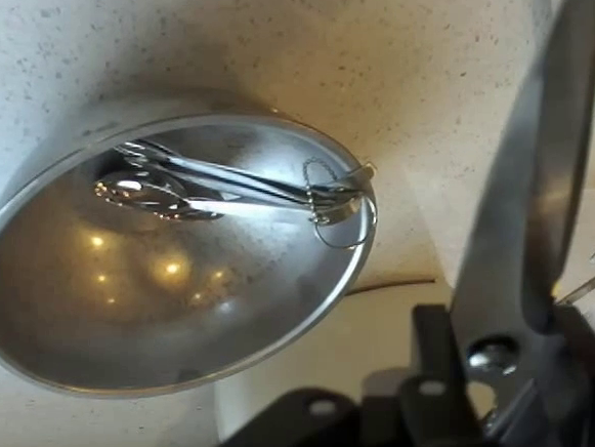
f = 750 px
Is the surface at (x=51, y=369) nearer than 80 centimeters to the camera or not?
Yes

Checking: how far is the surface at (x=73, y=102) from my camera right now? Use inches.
Maybe 14.5 inches.

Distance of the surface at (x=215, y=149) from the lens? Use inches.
Depth: 14.8 inches.

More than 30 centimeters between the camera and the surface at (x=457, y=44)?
Yes

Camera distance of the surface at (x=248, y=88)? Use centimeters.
Depth: 39.9 centimeters.

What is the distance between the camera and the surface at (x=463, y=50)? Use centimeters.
Roughly 43.3 centimeters from the viewpoint.

